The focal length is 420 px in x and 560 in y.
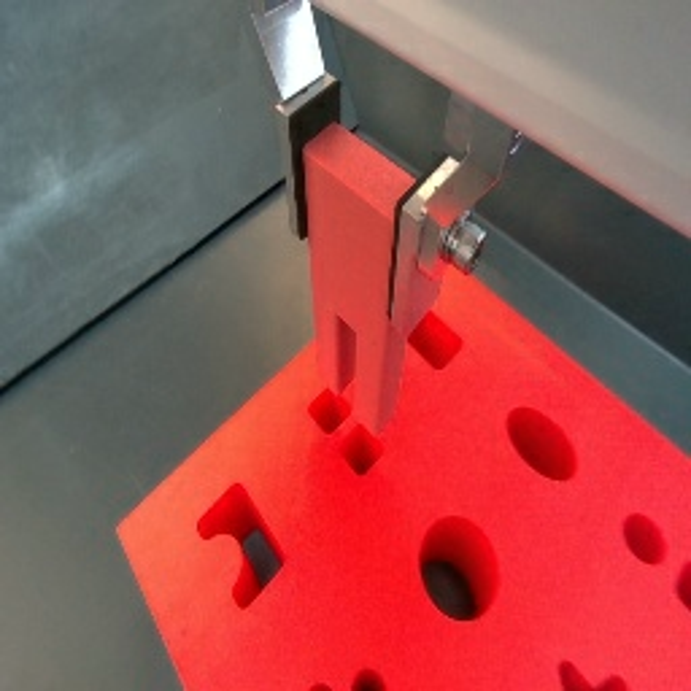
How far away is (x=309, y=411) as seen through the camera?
233 millimetres

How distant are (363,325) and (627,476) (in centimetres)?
15.7

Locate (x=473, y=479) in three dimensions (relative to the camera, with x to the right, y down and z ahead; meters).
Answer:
(0.068, 0.050, 0.210)

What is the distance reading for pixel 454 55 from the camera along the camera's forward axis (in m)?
0.078

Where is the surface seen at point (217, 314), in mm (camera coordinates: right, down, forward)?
(-95, -18, 332)

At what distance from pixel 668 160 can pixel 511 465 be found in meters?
0.170

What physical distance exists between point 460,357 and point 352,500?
0.297 feet

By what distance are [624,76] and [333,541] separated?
0.175 meters

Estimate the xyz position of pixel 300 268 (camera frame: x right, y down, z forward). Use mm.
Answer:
(-31, -48, 353)

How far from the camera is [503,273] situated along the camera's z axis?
1.125ft

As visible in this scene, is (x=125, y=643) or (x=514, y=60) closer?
(x=514, y=60)

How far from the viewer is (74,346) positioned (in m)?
0.322

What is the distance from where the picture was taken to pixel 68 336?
320mm

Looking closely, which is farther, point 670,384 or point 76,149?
point 76,149

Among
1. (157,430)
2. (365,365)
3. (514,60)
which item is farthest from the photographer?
(157,430)

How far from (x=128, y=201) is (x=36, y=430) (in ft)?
0.482

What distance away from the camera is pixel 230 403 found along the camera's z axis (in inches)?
11.56

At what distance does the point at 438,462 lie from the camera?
215 millimetres

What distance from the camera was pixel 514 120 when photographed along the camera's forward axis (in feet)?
0.245

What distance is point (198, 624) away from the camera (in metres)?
0.183

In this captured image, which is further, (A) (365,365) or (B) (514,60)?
(A) (365,365)

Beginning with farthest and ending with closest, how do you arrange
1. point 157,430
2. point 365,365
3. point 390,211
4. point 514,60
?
point 157,430 > point 365,365 > point 390,211 > point 514,60

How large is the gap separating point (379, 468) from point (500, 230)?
0.747 feet
